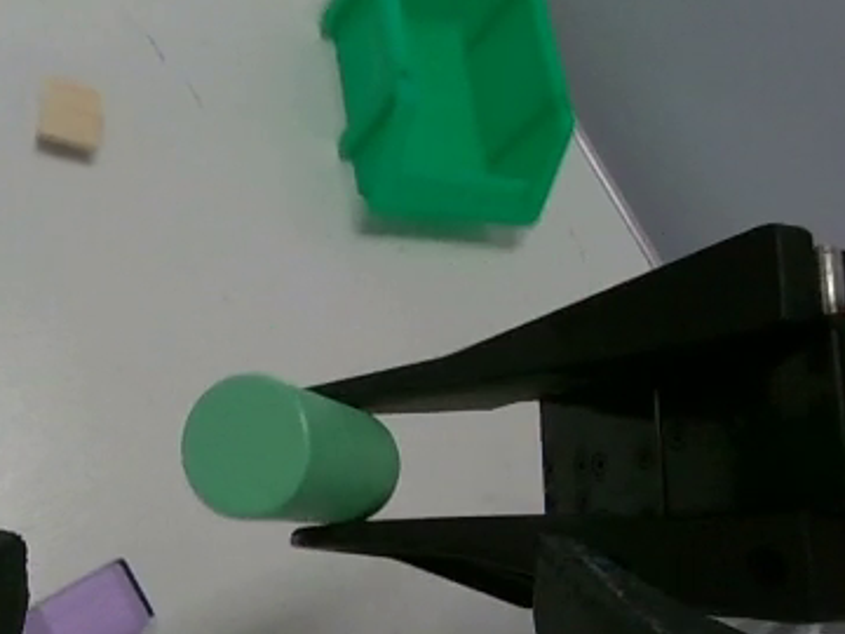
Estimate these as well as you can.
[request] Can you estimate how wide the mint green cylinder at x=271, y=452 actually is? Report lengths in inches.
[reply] Something like 1.1 in.
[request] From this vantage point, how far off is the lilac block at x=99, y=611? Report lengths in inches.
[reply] I'd say 14.6 in.
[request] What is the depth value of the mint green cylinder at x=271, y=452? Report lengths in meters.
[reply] 0.184 m, roughly.
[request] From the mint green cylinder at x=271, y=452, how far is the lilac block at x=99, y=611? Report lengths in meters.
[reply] I get 0.213 m.
